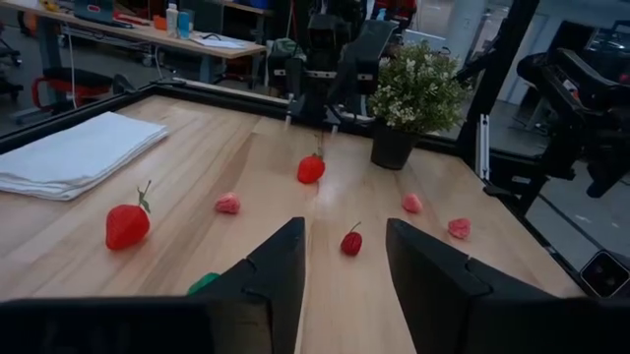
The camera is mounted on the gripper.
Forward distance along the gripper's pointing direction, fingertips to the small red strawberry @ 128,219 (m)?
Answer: 0.165 m
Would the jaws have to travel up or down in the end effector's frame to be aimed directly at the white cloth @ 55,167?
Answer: down
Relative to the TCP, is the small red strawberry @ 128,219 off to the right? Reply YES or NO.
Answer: NO
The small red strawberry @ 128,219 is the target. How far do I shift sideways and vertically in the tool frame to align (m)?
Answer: left: 0.185 m; down: 0.079 m
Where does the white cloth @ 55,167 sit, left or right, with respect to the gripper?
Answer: left
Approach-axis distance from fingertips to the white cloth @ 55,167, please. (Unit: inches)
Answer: 9.9 in
